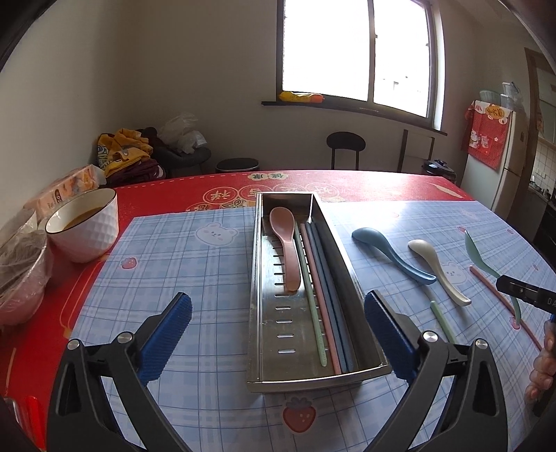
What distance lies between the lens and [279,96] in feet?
3.484

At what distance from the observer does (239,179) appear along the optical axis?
0.503 m

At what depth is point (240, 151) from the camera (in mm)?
1176

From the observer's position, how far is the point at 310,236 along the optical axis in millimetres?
297

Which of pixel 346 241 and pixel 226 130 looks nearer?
pixel 346 241

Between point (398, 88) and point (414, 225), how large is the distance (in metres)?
1.567

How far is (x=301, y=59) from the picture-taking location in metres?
1.036

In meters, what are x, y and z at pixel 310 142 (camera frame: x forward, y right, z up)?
(1.212, 0.209, 0.542)

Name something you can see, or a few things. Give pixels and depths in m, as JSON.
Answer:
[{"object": "pink spoon", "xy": [286, 247], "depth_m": 0.253}, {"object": "loose green chopstick", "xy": [442, 321], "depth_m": 0.166}, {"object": "blue spoon", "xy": [390, 253], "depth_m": 0.260}, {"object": "steel utensil tray", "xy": [259, 312], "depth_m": 0.152}, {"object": "cream spoon", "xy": [438, 271], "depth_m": 0.226}, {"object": "blue checked mat", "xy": [174, 278], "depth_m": 0.230}]

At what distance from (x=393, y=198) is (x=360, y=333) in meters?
0.384

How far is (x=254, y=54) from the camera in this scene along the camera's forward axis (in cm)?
88.6

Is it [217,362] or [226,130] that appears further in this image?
[226,130]

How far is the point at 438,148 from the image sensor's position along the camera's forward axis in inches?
53.27

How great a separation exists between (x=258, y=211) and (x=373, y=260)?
16.6 centimetres

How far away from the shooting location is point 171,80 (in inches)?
34.16

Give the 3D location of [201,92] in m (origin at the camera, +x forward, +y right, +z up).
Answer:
(0.952, -0.415, 0.767)

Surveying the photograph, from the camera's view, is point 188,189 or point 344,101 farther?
point 344,101

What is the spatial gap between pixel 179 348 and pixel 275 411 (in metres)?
0.098
